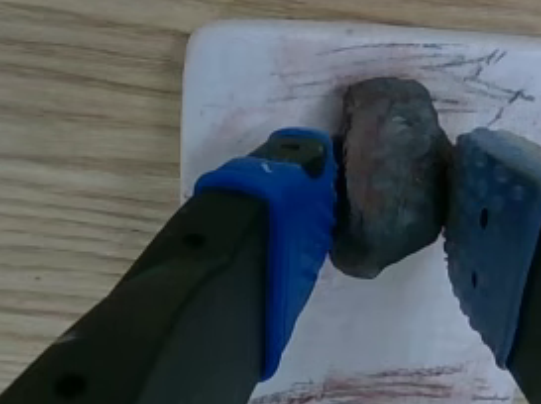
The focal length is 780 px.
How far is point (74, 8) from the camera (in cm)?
11.9
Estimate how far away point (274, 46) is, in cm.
11.8
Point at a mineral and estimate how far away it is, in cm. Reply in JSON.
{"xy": [387, 161], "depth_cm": 13.1}
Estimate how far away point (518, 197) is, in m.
0.111
